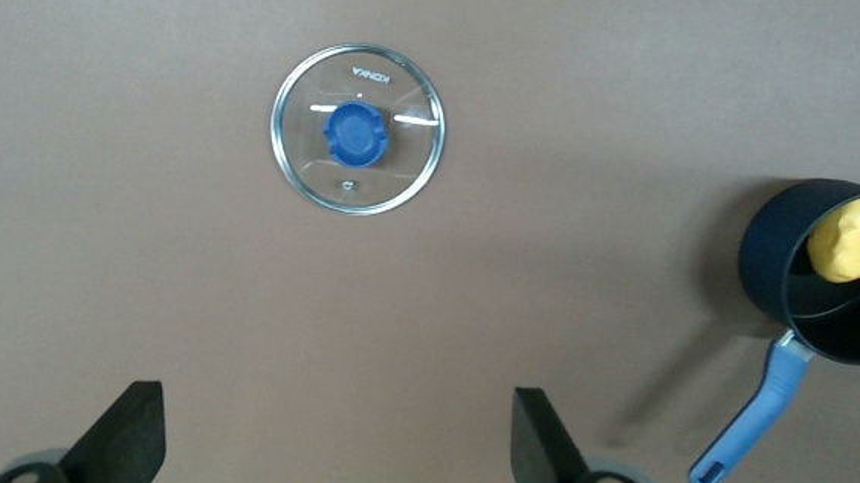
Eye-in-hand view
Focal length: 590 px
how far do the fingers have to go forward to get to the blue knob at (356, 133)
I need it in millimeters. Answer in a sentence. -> Looking down the gripper's axis, the fingertips are behind the blue knob at (356, 133) by 391 mm.
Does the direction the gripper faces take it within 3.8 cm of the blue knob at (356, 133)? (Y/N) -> N
